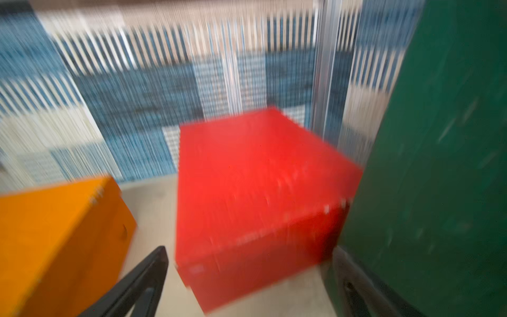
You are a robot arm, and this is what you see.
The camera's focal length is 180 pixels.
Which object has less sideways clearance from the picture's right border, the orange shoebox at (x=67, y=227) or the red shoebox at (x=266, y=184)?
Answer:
the red shoebox
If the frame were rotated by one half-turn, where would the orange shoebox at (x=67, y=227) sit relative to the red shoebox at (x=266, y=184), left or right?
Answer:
right
